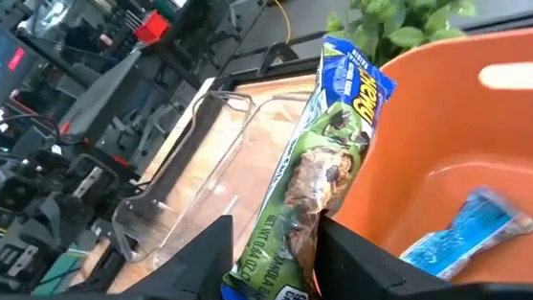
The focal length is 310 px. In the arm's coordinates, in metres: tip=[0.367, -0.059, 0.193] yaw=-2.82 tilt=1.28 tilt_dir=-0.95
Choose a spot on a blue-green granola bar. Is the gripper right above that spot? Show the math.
Blue-green granola bar: at (314, 182)
Where the gripper would land: below the image
Error right in the image ≈ 0.025 m
Error up in the image ≈ -0.004 m
Image right, in the arm's axes = (cos(yaw), sin(yaw)) = (cos(-2.82), sin(-2.82)) = (-0.949, -0.316)
Image up, in the arm's axes = (-sin(yaw), cos(yaw)) = (0.316, -0.949)
Move = error right · image right + error up · image up = 0.025 · (-0.949, -0.316) + (-0.004) · (0.316, -0.949) = (-0.025, -0.004) m
Target = tip + move = (0.367, -0.059) + (-0.025, -0.004) = (0.342, -0.063) m
Length of the move = √((-0.025)² + (-0.004)²) = 0.025 m
Lined up (within 0.02 m)? 0.025 ≥ 0.02, so no
